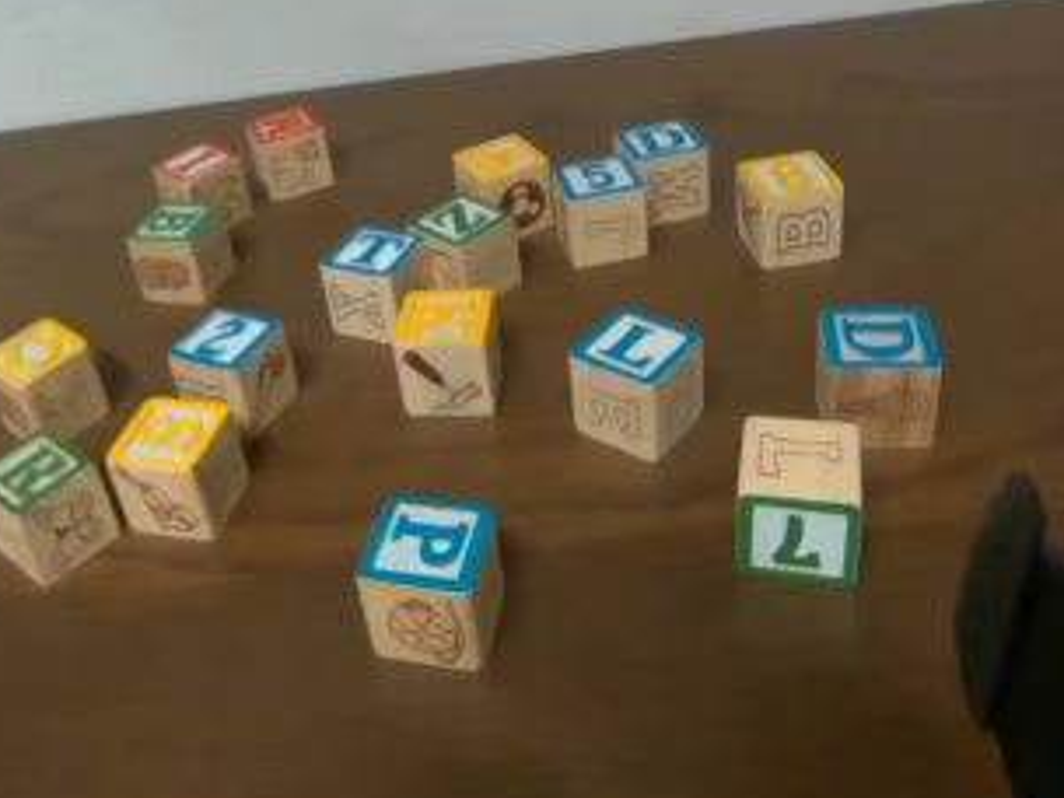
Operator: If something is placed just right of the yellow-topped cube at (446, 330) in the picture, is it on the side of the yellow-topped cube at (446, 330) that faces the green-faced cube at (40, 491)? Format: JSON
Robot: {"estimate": "no"}
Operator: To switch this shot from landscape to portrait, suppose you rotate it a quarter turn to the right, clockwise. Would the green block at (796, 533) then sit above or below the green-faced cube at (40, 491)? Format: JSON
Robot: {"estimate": "below"}
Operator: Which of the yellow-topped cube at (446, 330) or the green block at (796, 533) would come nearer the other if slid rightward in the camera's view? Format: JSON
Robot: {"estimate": "the yellow-topped cube"}
